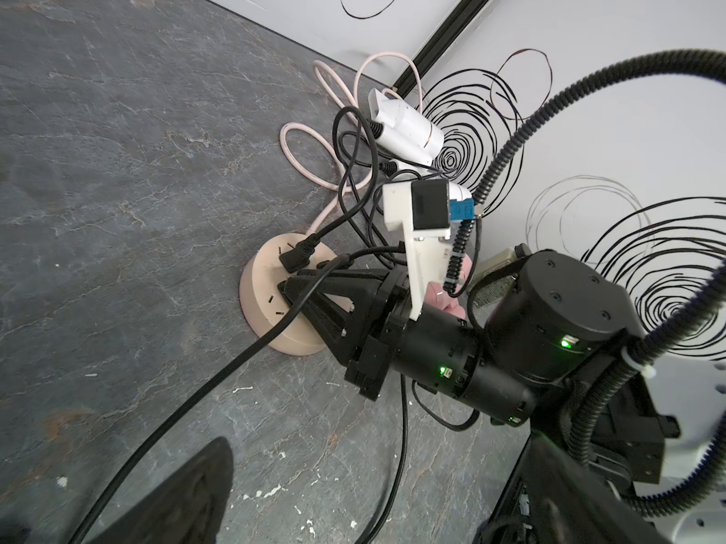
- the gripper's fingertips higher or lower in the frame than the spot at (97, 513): higher
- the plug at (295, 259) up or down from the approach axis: down
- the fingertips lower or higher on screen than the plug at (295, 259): lower
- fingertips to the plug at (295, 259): 21.3 centimeters
